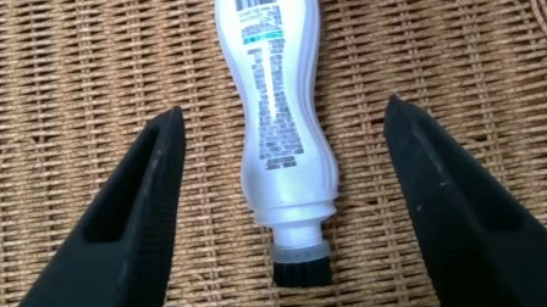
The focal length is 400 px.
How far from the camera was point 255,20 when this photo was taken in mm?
173

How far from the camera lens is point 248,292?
0.200m

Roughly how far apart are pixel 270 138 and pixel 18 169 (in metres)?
0.145

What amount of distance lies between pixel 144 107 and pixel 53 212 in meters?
0.075

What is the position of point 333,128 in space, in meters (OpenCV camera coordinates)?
(0.031, -0.013, 0.205)

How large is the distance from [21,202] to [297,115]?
15.8 centimetres

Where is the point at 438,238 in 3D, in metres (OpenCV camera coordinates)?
(0.041, 0.021, 0.101)

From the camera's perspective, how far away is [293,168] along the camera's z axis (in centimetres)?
17.2

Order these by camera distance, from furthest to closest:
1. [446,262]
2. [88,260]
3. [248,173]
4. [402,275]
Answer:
[402,275], [248,173], [446,262], [88,260]

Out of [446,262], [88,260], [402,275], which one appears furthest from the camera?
[402,275]

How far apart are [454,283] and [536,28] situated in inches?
6.68

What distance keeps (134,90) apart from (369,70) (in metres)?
0.126

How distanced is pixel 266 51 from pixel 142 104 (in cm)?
7.9

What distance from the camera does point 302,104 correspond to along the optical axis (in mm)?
175

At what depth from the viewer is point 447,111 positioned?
0.202m

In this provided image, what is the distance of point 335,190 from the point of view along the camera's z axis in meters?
0.177

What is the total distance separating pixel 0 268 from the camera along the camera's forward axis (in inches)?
8.10

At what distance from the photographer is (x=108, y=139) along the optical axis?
210mm

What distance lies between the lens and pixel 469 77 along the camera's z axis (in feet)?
0.664

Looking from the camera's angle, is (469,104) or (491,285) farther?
(469,104)

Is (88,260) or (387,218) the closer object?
(88,260)

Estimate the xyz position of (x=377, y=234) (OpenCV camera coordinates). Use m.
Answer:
(0.051, 0.040, 0.201)
